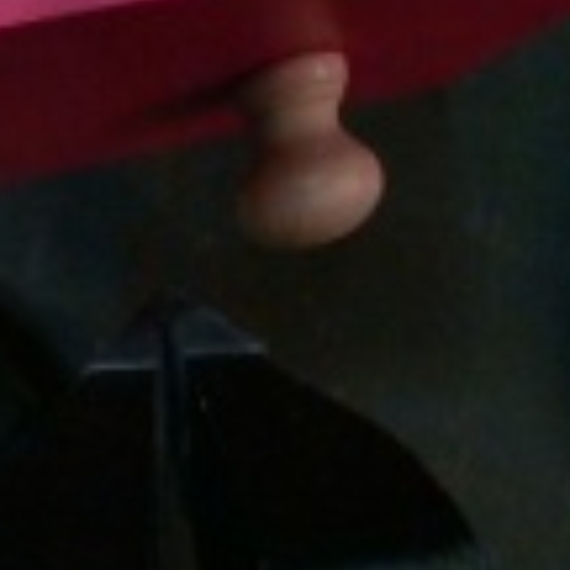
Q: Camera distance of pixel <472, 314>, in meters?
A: I'd say 0.188 meters.
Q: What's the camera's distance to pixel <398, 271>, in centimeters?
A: Pixel <398, 271> sits about 18.4 centimeters away.
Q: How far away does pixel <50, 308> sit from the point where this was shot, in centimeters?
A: The depth is 16.0 centimeters.
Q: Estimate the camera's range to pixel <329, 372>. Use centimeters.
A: Somewhere near 17.7 centimeters.
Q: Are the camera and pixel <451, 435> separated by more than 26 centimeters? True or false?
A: false
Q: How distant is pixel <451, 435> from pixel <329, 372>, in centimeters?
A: I get 2.8 centimeters.
